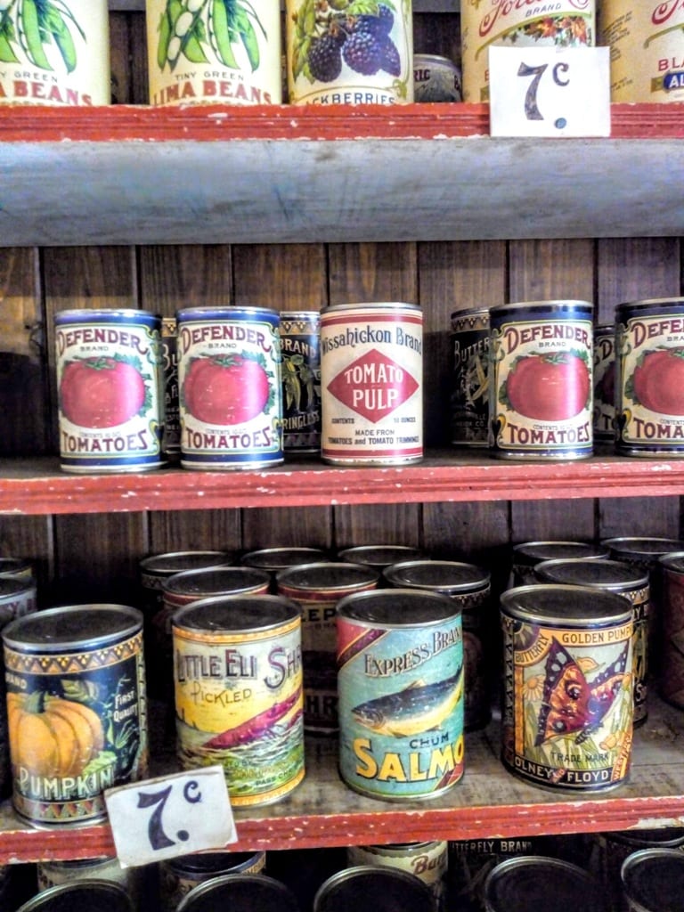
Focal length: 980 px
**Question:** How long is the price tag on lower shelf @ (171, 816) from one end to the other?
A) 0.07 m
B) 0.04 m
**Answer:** A) 0.07 m

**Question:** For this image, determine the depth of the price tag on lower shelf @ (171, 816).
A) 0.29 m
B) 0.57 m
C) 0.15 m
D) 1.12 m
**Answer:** B) 0.57 m

